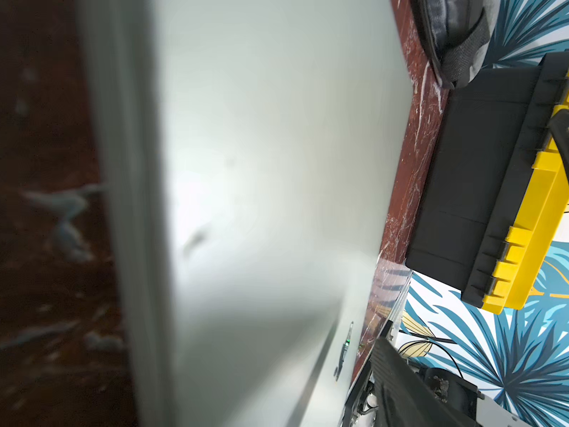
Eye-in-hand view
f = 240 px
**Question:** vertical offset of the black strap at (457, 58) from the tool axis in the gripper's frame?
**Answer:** up 106 millimetres

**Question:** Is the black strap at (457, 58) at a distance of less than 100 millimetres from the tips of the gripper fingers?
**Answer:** no

